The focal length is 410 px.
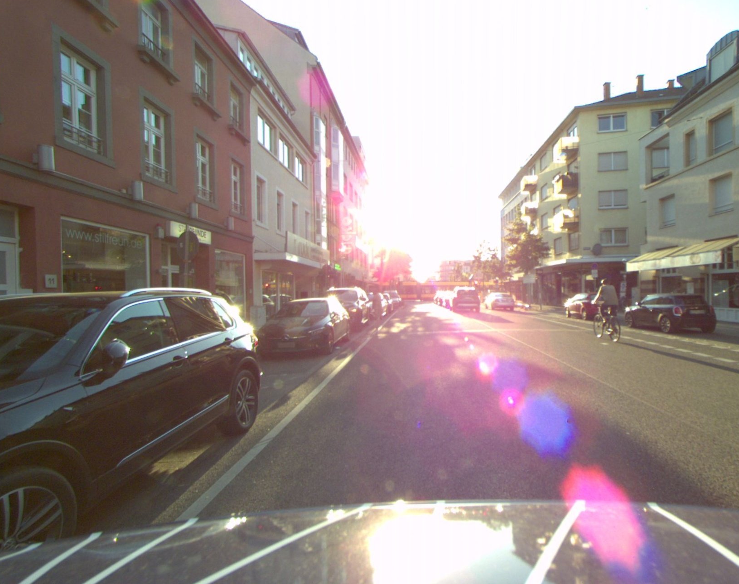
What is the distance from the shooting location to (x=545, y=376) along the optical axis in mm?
7209

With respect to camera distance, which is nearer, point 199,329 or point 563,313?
point 199,329

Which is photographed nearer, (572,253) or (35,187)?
(35,187)

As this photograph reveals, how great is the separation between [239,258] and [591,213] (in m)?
27.0

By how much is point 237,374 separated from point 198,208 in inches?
388

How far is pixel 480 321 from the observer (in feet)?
64.7

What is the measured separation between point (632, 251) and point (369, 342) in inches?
1050

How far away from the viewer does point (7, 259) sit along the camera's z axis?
26.9 ft

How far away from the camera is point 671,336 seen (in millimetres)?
12793

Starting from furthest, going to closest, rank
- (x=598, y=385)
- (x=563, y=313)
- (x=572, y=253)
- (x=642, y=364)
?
1. (x=572, y=253)
2. (x=563, y=313)
3. (x=642, y=364)
4. (x=598, y=385)

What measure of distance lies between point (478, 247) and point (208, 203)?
4571cm

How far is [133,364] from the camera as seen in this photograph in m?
3.89

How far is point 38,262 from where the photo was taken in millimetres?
8330

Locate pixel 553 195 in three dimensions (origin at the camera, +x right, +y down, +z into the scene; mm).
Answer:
(18205, -9485, 38095)

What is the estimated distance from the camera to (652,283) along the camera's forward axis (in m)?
21.1

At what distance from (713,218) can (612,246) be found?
47.8 ft

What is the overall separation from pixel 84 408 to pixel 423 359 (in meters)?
7.63

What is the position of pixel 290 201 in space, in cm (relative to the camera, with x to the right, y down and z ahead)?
(-382, -463, 2229)

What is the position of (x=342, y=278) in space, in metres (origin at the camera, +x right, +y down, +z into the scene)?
(-1.70, -0.95, 31.10)

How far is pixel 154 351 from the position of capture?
3804 millimetres

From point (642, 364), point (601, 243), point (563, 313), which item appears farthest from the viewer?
point (601, 243)

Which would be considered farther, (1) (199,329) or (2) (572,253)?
(2) (572,253)

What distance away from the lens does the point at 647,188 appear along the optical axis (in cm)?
2149
